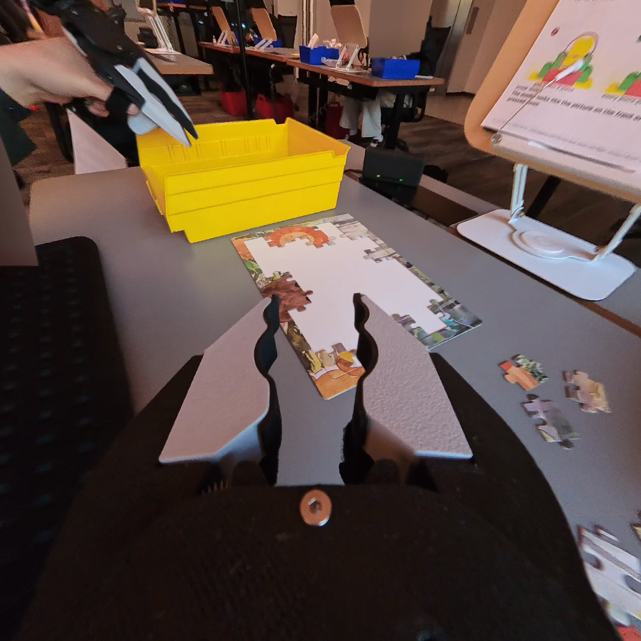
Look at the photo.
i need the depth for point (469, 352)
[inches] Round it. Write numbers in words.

Eleven inches.

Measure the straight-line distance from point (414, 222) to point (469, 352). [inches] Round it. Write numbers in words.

Eleven inches.

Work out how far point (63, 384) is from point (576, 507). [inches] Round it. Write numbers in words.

Sixteen inches.

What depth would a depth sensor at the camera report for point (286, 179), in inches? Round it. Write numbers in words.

Sixteen inches.

